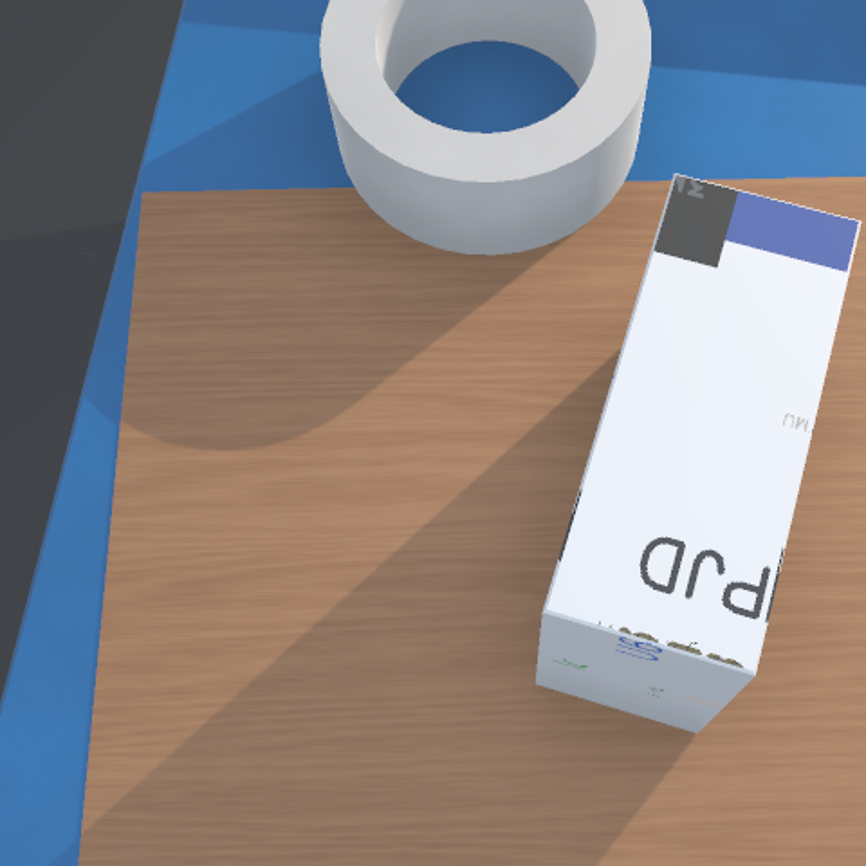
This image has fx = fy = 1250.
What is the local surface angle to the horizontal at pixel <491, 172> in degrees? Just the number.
2

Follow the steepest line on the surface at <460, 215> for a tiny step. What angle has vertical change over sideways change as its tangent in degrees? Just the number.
90

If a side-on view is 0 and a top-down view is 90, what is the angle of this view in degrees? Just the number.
69

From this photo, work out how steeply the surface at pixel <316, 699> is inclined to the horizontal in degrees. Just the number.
0

